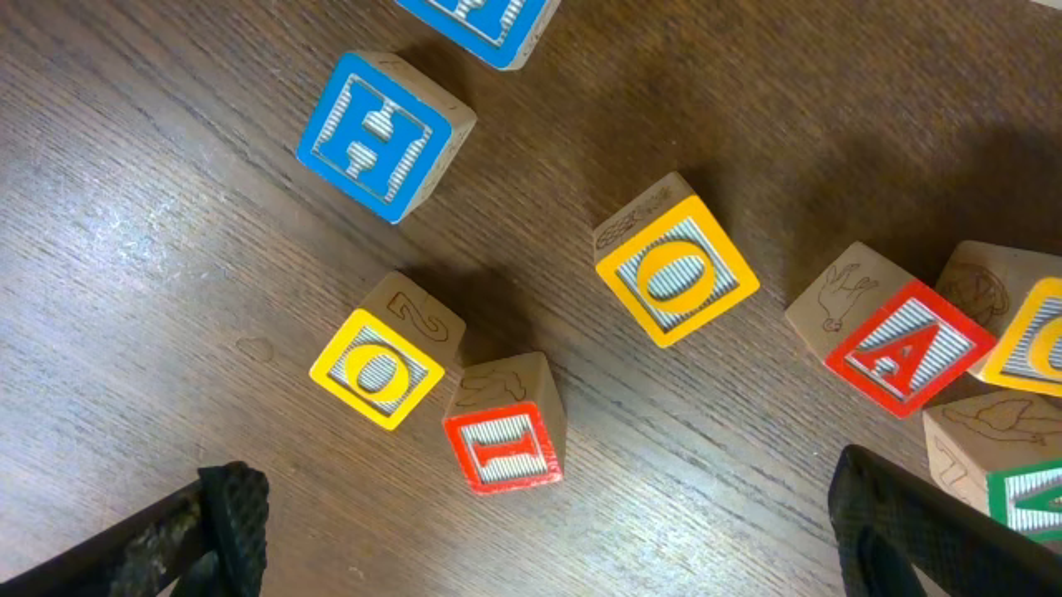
The width across the yellow-faced cube @ (672, 267) works out to 0.029 m.
Between the red-faced cube @ (506, 422) and the yellow-faced cube @ (672, 267), the one more in the foreground is the yellow-faced cube.
